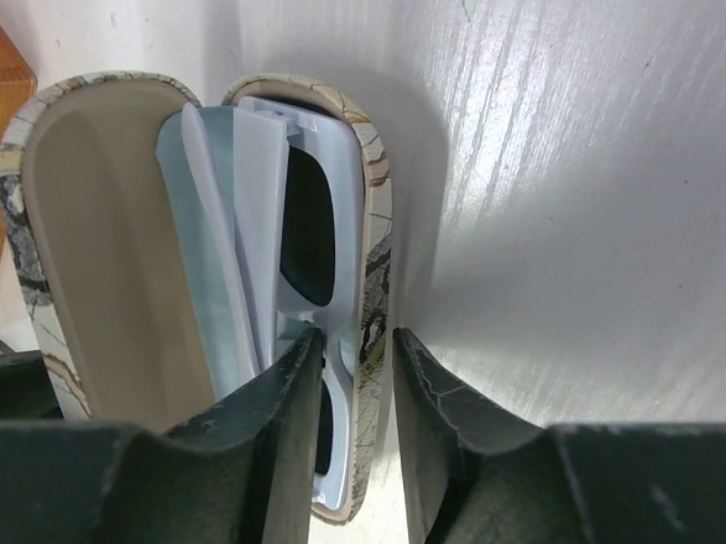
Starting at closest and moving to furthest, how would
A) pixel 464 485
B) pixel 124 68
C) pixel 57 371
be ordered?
pixel 464 485, pixel 57 371, pixel 124 68

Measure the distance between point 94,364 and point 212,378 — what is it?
1.63 inches

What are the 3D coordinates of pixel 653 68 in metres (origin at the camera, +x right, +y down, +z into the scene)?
(0.054, -0.038, 0.089)

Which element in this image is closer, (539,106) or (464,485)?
(464,485)

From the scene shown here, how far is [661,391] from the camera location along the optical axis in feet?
0.366

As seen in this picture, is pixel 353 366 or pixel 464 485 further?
pixel 353 366

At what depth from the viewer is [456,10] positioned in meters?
0.105

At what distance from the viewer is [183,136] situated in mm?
114

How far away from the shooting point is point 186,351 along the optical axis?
143 millimetres

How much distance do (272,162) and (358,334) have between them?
49 mm

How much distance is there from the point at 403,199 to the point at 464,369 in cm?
5.3

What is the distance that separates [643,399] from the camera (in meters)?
0.115

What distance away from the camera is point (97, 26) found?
0.578 ft

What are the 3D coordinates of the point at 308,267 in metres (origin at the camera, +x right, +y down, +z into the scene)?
(-0.014, -0.001, 0.128)

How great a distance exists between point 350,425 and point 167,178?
0.086 metres

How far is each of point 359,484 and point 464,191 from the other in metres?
0.104

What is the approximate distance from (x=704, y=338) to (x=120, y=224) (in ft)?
0.438

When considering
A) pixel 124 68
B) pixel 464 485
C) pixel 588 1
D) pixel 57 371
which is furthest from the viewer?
pixel 124 68

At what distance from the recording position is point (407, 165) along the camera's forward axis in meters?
0.126

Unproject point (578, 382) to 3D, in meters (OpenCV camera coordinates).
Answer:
(0.055, 0.028, 0.123)

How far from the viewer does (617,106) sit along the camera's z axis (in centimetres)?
9.5

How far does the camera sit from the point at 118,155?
10.9cm

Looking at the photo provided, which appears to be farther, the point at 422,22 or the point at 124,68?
the point at 124,68
